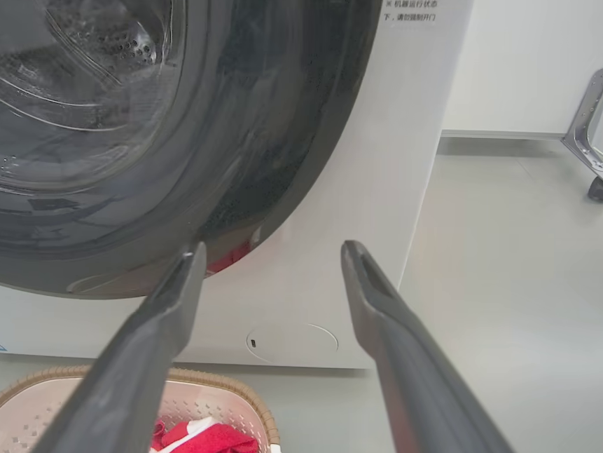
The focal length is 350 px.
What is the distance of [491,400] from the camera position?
1.508 ft

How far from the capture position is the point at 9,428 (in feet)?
1.111

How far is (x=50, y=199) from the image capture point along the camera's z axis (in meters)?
0.272

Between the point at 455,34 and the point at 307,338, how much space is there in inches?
13.02

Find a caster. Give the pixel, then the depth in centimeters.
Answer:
(597, 185), 82.6 centimeters

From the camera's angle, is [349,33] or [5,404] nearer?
[349,33]

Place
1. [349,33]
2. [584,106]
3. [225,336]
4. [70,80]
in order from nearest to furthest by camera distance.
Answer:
1. [349,33]
2. [70,80]
3. [225,336]
4. [584,106]

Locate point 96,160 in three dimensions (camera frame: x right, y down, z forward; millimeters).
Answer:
(-163, -53, 268)

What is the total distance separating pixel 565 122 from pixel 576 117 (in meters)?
0.025

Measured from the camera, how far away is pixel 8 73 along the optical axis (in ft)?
0.861

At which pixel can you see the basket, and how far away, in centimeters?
(230, 406), 31.9 centimeters

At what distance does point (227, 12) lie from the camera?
0.198 m

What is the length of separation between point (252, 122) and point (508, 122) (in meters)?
0.903

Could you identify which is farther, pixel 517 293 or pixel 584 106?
pixel 584 106

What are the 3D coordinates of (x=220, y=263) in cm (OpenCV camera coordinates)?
(-7.1, 3.2, 29.7)

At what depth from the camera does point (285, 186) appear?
250mm

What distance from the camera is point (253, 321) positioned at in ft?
1.279

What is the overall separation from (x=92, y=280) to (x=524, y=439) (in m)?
0.524

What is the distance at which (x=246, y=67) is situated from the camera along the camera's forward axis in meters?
0.211
